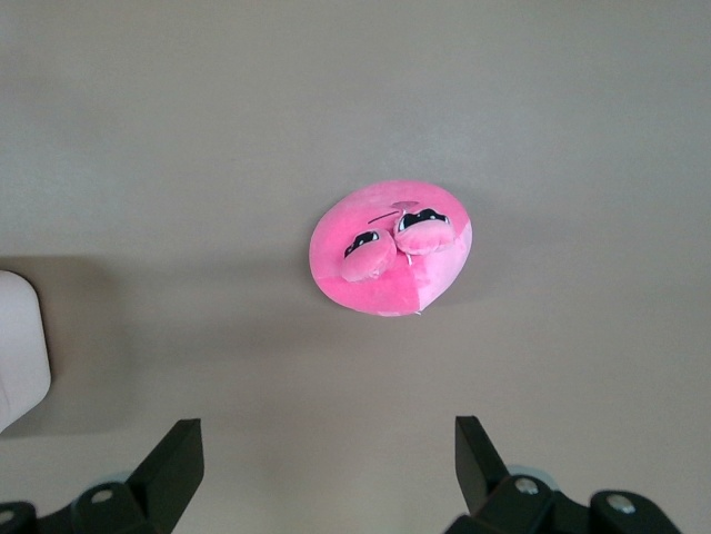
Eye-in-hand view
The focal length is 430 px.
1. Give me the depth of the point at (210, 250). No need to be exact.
That's 56 centimeters.
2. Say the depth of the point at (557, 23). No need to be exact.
The depth is 51 centimeters.
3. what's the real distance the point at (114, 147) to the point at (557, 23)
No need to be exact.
I get 57 centimeters.
